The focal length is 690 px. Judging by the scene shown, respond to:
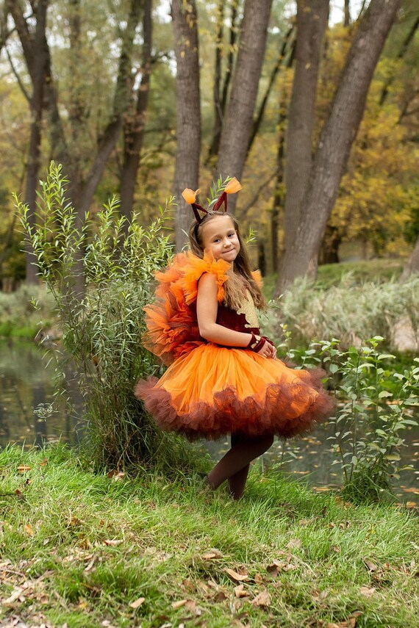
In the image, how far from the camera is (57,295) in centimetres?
474

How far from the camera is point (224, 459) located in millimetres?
4109

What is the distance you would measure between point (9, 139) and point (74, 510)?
1118 inches

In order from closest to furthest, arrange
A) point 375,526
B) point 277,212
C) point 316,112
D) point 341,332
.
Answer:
1. point 375,526
2. point 341,332
3. point 316,112
4. point 277,212

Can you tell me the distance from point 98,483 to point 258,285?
1609 millimetres

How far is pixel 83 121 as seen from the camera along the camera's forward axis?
62.7ft

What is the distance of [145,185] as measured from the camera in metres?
27.6

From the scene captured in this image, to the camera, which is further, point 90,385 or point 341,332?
point 341,332

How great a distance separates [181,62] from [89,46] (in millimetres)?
10014

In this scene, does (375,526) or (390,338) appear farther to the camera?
(390,338)

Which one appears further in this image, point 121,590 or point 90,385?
point 90,385

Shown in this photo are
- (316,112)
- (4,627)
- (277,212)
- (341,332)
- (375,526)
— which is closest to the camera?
(4,627)

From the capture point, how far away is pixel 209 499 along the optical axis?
4.09 meters

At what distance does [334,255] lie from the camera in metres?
27.2

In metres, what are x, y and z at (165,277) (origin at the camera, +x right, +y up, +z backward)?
(-0.27, 0.23, -4.28)

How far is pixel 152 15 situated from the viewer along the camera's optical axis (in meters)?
21.5

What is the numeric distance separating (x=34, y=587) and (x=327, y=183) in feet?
28.3

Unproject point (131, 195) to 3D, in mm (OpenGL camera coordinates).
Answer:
(-2262, 3474, -20234)

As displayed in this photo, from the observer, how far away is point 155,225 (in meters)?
4.88

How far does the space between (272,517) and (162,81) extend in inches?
926

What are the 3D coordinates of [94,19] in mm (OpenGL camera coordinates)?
(-3115, 7981, -18781)

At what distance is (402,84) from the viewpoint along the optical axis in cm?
2389

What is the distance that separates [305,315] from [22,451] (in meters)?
5.69
